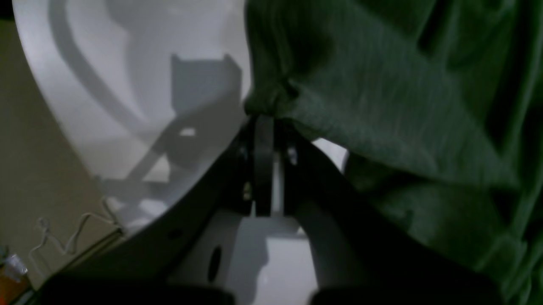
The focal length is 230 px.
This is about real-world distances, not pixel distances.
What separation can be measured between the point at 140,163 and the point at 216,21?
0.097 m

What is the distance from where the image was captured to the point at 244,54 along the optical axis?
12.6cm

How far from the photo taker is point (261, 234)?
14.9cm

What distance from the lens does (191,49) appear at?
0.423 ft

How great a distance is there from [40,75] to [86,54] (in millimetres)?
35

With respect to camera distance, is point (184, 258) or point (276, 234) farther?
point (276, 234)

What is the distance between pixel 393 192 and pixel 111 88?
7.10 inches

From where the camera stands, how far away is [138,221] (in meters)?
0.155

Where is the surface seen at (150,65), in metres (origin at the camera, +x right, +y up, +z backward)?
(-0.070, 0.050, -0.133)

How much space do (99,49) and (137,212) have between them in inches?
4.03

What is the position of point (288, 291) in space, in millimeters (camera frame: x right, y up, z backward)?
(11, -94, -156)

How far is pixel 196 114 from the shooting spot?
0.136 m

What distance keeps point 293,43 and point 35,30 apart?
152mm

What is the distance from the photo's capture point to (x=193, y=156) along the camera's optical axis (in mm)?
142

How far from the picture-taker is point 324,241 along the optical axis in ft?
0.222

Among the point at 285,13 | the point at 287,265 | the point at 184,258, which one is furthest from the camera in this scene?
the point at 287,265

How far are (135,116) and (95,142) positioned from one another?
1.31 inches

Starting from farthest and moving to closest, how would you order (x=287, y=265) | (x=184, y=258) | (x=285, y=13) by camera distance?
(x=287, y=265), (x=285, y=13), (x=184, y=258)

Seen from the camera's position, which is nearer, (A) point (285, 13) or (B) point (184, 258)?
(B) point (184, 258)

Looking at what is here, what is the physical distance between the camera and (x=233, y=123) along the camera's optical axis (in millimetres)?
135

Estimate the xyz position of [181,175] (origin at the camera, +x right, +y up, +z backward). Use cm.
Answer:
(-5.6, -1.4, -14.5)

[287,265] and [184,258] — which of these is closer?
[184,258]

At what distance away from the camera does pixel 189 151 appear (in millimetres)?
142
